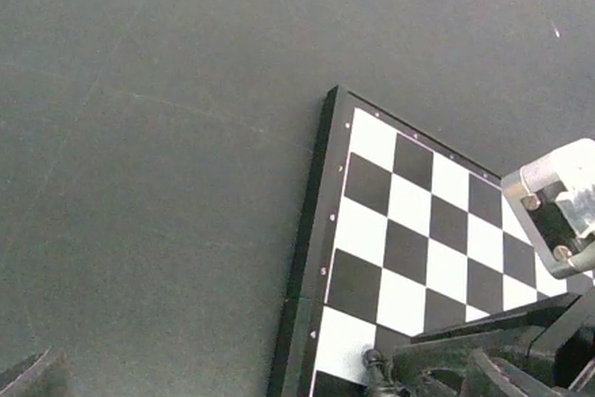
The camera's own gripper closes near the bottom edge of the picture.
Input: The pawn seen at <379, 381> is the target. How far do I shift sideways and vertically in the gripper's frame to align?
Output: Right 0.053 metres, down 0.118 metres
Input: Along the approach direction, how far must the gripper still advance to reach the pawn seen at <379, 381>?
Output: 0.123 metres
